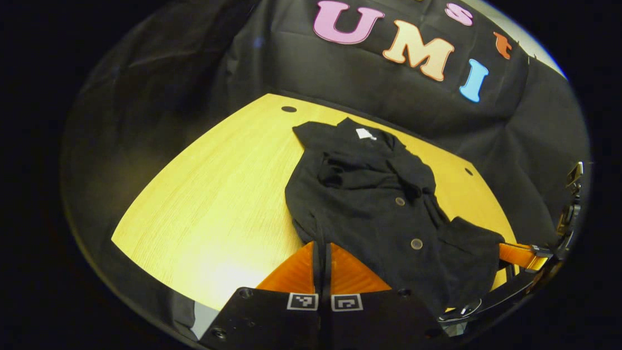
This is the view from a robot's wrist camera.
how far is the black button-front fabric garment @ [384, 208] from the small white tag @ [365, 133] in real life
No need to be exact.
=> Somewhere around 29 cm.
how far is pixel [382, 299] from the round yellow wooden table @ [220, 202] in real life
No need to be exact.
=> Somewhere around 25 cm.
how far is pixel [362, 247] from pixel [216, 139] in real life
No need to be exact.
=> Somewhere around 37 cm.
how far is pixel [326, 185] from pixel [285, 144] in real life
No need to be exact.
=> Somewhere around 16 cm.
